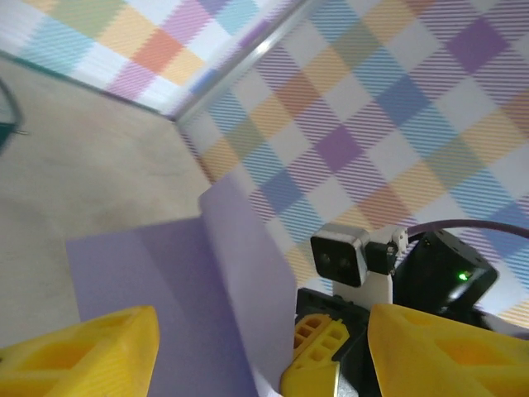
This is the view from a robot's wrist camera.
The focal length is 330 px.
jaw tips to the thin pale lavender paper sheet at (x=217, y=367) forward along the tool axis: 57 mm.
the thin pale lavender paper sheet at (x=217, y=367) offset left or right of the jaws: 25 mm to the left.
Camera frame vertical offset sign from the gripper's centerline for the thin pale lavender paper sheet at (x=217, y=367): Down.
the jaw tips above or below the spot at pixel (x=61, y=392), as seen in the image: Above.
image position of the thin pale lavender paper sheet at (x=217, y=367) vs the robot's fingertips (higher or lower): Lower.
